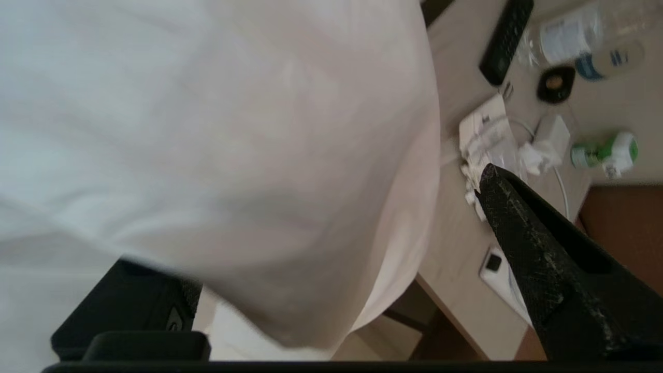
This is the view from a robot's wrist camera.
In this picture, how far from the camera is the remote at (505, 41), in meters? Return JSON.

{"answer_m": 0.502}

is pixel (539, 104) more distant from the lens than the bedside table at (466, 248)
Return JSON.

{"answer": true}

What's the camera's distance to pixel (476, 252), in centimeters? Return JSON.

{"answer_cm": 48.5}

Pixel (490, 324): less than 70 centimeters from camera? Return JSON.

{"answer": true}

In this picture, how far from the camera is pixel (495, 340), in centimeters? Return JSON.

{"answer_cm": 50.3}

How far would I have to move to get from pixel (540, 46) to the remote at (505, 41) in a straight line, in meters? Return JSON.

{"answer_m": 0.064}

